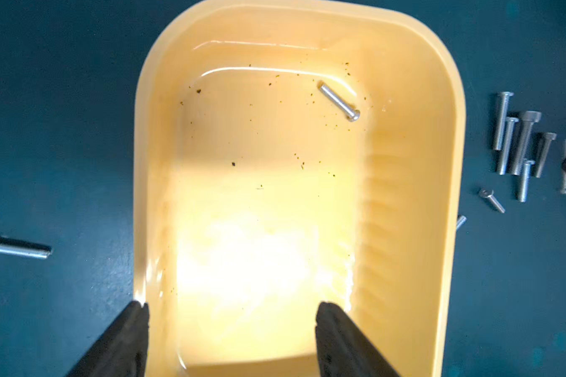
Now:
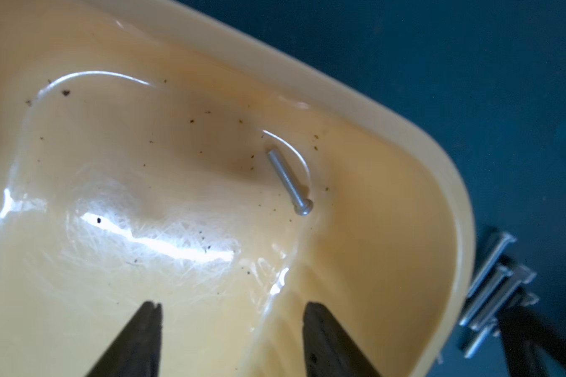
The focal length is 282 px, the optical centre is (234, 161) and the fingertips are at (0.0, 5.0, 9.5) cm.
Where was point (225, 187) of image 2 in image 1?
[301, 120]
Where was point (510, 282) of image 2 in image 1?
[526, 126]
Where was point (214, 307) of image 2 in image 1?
[318, 203]
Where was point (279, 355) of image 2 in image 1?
[377, 224]
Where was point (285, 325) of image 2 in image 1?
[372, 202]
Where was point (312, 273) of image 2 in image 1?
[376, 158]
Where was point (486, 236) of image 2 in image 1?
[493, 102]
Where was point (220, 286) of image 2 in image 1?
[318, 190]
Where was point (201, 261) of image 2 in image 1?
[301, 175]
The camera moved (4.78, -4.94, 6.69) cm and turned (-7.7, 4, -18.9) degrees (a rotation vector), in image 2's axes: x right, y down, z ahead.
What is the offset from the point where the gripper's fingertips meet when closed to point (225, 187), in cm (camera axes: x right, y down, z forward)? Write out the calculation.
Match in image 1: (301, 120)
Lens distortion: small, but non-square pixels can throw off triangulation
Depth: about 12.7 cm
Right of the camera = (x - centre x) * depth / focal length = (225 - 234) * 12.7 / 282 = -0.4 cm
Down from the camera = (y - centre y) * depth / focal length = (187 - 161) * 12.7 / 282 = 1.2 cm
From the fingertips = (right, down, depth) - fingertips = (-0.4, 1.2, 12.7) - (0.0, 5.0, 9.5) = (-0.4, -3.8, 3.2) cm
Would closing now pinch that exact spot? no
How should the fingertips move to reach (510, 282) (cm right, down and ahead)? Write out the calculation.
Match in image 1: (526, 126)
Lens distortion: small, but non-square pixels can throw off triangulation
Depth: about 17.0 cm
Right of the camera: about 16.7 cm
Down from the camera: about 6.9 cm
From the fingertips = (right, down, depth) - fingertips = (16.7, 6.9, 17.0) - (0.0, 5.0, 9.5) = (16.7, 1.9, 7.5) cm
Would closing now pinch that exact spot? no
